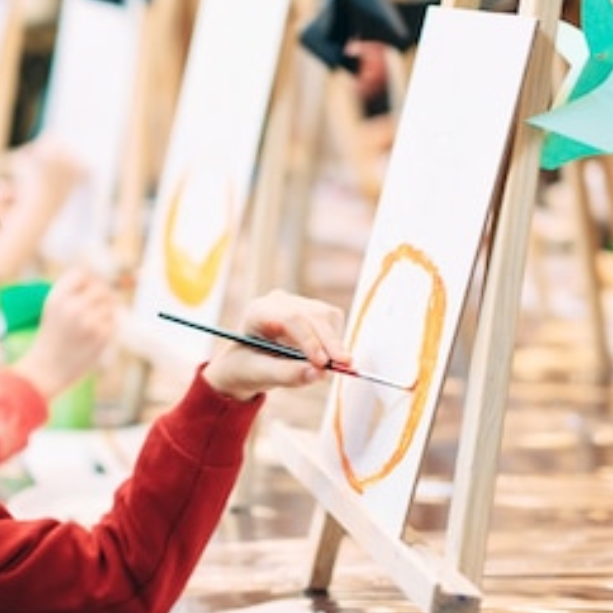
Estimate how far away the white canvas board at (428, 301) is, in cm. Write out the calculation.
Opposite edges: (485, 13), (362, 504)
Physical span ≈ 37.1 cm
Span in the image = √((485 − 362)² + (504 − 13)²) = 506 px
Focal length ≈ 1700 px
Distance = focal length × physical span ÷ span in the image = 1700 × 37.1 ÷ 506 = 124.6 cm
